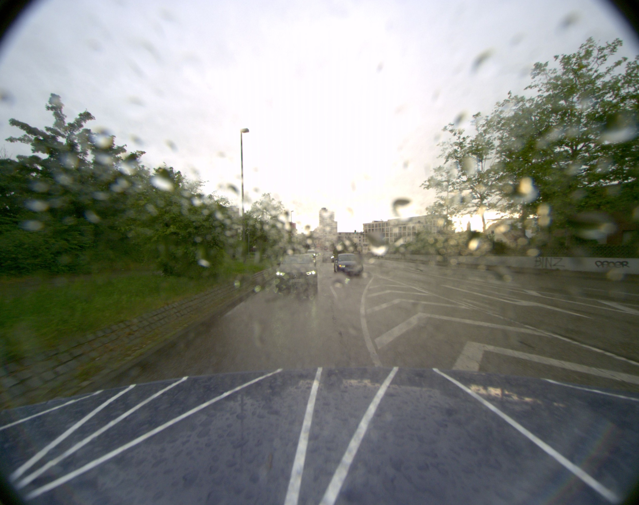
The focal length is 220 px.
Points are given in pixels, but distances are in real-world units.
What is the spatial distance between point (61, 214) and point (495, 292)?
749 inches

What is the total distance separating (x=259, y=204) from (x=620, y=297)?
5234 centimetres

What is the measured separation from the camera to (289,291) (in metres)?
9.70

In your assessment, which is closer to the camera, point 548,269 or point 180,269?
point 180,269

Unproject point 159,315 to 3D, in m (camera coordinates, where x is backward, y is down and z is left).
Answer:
(-4.60, 1.24, 3.31)

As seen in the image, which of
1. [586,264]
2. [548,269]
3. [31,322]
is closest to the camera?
[31,322]

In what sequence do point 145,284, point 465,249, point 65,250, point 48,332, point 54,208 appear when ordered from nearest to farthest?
point 48,332
point 145,284
point 65,250
point 54,208
point 465,249

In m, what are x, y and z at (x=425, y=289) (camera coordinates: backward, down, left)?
(-9.59, 1.46, -4.47)

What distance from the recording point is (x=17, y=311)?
3.37 meters

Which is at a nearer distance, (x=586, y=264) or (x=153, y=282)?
(x=153, y=282)

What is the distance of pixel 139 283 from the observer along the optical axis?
550 centimetres

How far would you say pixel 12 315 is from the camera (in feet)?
10.8

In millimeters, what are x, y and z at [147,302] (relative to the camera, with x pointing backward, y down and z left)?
(-5022, 1053, 3877)

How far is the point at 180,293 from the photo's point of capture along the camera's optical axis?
606 cm

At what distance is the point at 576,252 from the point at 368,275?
52.5 feet

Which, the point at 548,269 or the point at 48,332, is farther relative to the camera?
the point at 548,269

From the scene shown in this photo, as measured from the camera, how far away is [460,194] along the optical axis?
24.4 m

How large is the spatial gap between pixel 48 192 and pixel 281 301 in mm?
12596

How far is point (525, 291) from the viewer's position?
28.7 ft

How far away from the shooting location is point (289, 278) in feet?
30.7

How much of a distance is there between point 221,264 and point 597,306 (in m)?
11.5

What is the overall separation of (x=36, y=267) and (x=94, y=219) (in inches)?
143

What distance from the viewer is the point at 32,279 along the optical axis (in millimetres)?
7873
